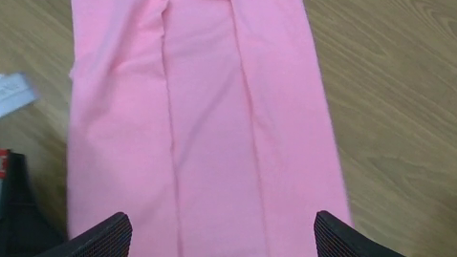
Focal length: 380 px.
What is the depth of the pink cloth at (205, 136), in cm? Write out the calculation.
Actual span ~ 25.8 cm
Edge pixels: (68, 161), (327, 114)
Span in the image = sqrt((327 - 68)**2 + (161 - 114)**2) = 263 px
Depth = focal length * actual span / span in the image = 380 * 25.8 / 263 = 37.3 cm
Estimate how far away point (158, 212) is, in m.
0.353
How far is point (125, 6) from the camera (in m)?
0.389
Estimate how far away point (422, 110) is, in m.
0.382
